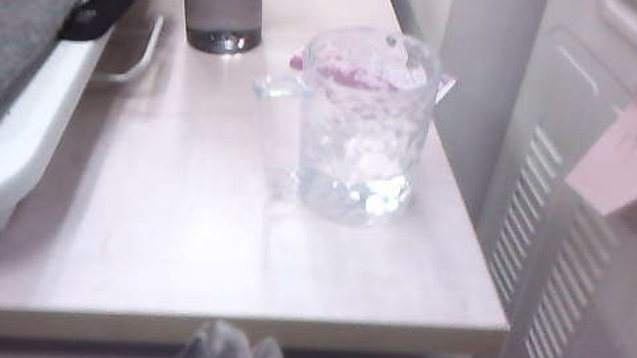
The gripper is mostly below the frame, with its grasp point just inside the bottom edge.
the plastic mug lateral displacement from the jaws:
0.053m to the right
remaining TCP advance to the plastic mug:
0.208m
